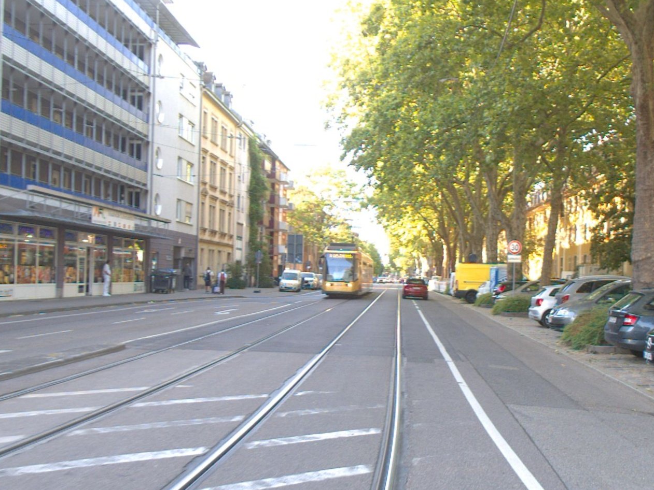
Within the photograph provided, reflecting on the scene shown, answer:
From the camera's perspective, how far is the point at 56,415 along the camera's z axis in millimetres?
8883

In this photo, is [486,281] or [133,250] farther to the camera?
[486,281]

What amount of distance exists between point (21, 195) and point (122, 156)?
1476 cm

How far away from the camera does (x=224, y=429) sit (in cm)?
831

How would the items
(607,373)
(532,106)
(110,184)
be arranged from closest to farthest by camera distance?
(607,373), (532,106), (110,184)

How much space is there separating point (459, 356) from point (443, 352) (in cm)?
48

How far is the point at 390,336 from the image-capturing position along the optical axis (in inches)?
847

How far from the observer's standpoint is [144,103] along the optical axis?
50.6 meters

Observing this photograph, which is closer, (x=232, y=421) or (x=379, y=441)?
(x=379, y=441)

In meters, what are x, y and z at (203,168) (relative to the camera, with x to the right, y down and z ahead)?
(-9.55, -5.66, 65.24)

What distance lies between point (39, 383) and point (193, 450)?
190 inches

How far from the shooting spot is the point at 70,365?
1314 cm

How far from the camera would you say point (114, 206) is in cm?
4479

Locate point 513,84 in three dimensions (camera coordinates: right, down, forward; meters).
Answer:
(5.74, -4.73, 25.82)

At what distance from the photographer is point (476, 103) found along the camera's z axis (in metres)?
33.3

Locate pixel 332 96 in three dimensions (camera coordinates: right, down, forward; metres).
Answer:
(0.39, -10.88, 64.36)

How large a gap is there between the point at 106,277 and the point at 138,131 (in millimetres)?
9973

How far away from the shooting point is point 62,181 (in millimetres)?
42294

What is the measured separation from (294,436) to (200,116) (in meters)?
57.4

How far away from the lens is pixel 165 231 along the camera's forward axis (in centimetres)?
5430

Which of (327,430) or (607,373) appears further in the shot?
(607,373)

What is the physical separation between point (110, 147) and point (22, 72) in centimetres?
1524

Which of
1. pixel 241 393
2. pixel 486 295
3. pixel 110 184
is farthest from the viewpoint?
pixel 110 184
